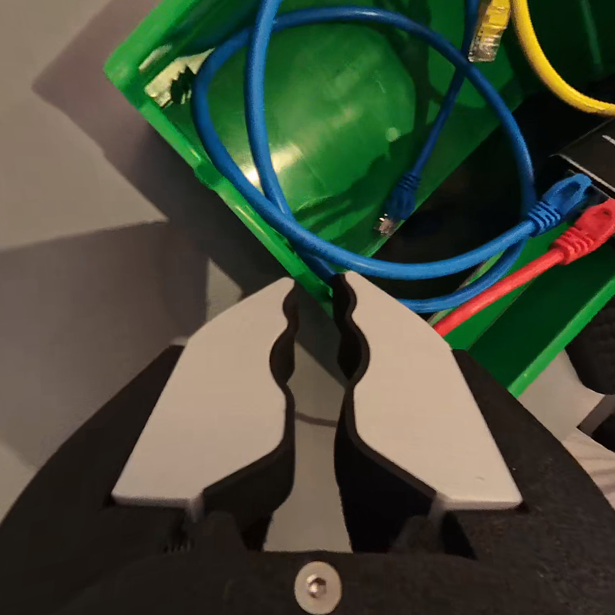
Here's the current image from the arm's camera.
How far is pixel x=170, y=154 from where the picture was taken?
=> about 19.5 centimeters
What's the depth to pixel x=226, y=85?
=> about 19.2 centimeters
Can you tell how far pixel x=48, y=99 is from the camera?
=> about 17.1 centimeters
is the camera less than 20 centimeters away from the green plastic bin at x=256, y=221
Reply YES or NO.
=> YES
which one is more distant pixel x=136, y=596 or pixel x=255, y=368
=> pixel x=255, y=368
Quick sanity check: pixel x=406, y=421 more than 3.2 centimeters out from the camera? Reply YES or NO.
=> YES
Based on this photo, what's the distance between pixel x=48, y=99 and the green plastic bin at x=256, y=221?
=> about 11.7 centimeters
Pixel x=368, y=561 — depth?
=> about 5.2 centimeters
